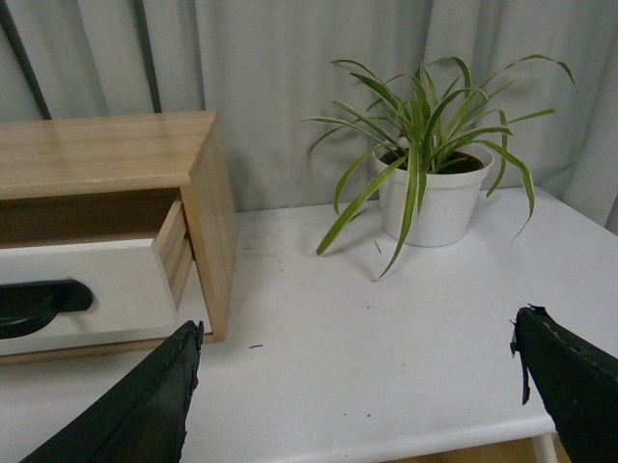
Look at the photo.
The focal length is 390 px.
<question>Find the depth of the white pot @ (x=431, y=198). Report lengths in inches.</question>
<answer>About 22.0 inches.</answer>
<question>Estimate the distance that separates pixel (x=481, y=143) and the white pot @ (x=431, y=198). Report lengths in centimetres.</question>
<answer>About 11.6 centimetres.</answer>
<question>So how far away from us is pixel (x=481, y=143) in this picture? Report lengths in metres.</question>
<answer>About 0.570 metres.</answer>
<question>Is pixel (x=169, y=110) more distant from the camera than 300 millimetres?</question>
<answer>Yep.</answer>
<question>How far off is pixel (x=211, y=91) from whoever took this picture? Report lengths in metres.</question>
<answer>About 0.586 metres.</answer>
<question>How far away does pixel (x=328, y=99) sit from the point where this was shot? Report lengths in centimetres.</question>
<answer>About 62.6 centimetres.</answer>
